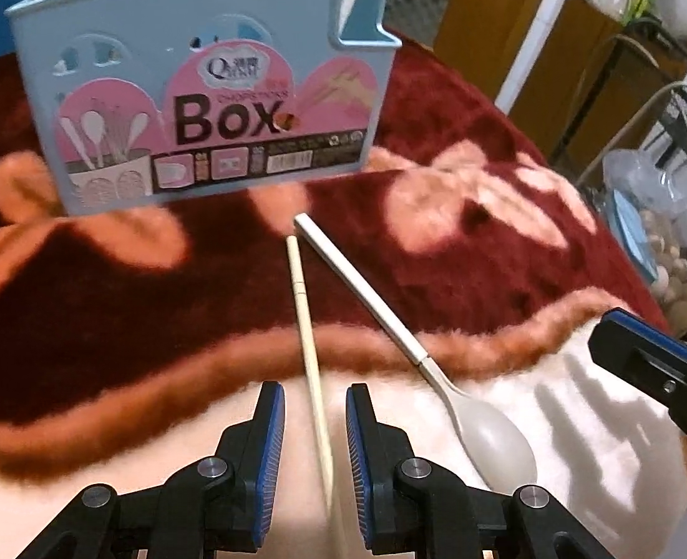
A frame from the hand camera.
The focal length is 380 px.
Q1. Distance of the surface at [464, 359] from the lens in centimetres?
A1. 16.5 cm

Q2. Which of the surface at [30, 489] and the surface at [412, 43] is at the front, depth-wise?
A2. The surface at [30, 489]

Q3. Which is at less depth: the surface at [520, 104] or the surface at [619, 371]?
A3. The surface at [619, 371]

